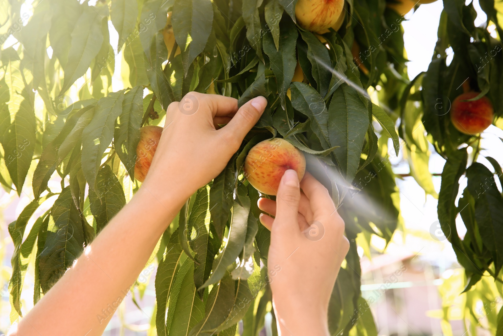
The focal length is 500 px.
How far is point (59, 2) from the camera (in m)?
0.574
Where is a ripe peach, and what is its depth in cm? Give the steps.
Position in the image: (272, 164)
Endpoints: (246, 178), (299, 150)
Apparent size = √((299 - 246)² + (178 - 150)²) = 60 px
Physical size ≈ 5.8 cm
Distance = focal length · physical size / apparent size = 500 · 5.8 / 60 = 48.3 cm
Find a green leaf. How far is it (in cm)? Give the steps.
Position in the image: (450, 206)
Endpoints: (450, 155), (466, 269)
Apparent size = √((466 - 450)² + (269 - 155)²) = 115 px
Physical size ≈ 15.9 cm
Distance = focal length · physical size / apparent size = 500 · 15.9 / 115 = 69.1 cm
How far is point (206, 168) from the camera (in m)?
0.490
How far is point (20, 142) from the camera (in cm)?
57.6
